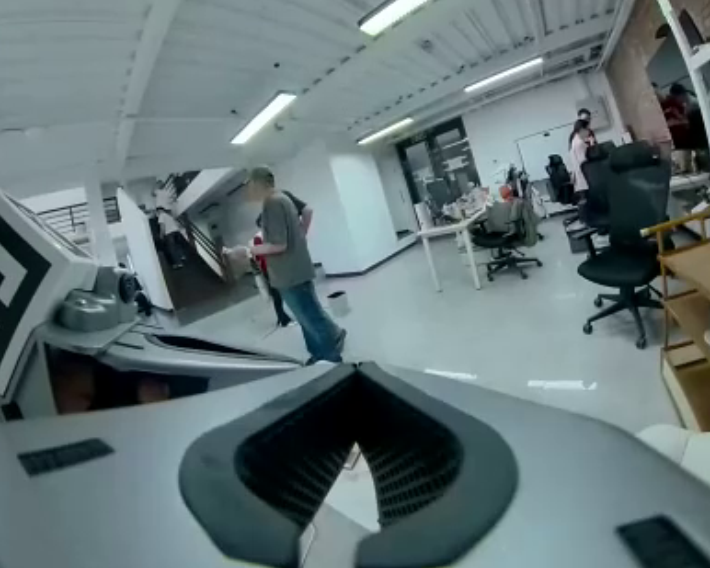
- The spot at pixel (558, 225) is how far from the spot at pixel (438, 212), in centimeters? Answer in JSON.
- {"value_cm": 277}
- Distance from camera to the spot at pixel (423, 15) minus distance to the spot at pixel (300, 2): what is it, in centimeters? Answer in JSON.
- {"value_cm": 34}
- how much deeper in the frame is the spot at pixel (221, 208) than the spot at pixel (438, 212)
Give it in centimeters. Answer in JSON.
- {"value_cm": 221}
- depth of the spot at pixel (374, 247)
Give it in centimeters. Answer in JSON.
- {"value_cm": 543}
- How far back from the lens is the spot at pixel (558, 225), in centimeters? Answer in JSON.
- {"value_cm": 406}
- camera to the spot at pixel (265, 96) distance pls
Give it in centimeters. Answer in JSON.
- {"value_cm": 278}
